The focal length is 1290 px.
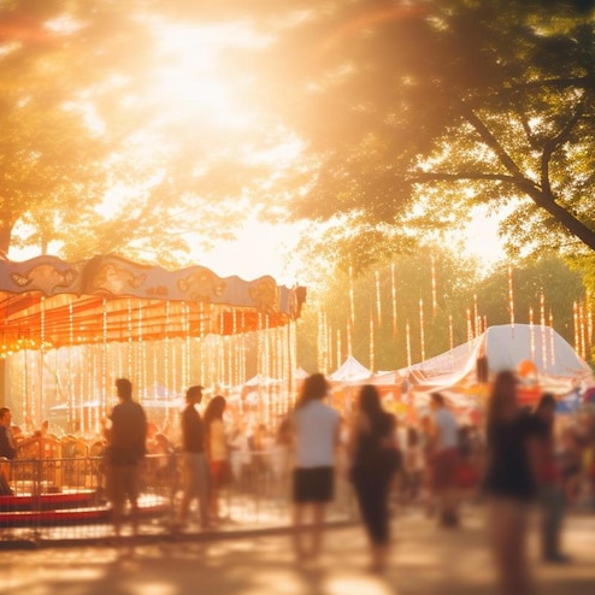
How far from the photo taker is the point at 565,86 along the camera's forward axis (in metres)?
6.78

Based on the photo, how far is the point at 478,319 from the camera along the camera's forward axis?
2.93m

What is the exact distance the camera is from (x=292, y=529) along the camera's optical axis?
2864 mm

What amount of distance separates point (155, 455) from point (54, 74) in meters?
12.9

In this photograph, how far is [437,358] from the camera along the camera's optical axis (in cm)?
331

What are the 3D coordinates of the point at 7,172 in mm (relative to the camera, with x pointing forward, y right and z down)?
(19159, -4286, -1844)

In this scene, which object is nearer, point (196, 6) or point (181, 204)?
point (196, 6)

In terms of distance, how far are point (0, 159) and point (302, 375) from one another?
8.55 meters

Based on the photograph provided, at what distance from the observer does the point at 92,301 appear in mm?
20125

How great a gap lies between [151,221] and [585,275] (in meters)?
10.2

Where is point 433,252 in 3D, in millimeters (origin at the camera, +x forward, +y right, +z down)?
(4197, 439, -146)

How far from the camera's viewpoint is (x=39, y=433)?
22.7 meters

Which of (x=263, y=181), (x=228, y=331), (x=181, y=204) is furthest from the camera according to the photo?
(x=228, y=331)

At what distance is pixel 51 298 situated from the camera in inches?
752

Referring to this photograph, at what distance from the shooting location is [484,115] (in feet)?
34.0

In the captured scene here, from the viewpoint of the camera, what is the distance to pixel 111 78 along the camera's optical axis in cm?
324

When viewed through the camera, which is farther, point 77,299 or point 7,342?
point 7,342

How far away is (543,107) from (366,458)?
912 centimetres

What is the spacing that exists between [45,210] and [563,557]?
27558mm

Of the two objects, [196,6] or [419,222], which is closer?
[196,6]

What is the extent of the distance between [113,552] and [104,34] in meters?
9.67

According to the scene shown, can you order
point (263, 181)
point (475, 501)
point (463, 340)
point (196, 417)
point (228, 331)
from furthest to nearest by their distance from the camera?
1. point (228, 331)
2. point (196, 417)
3. point (263, 181)
4. point (463, 340)
5. point (475, 501)

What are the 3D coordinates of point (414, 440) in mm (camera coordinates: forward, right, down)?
(2730, 248, 302)
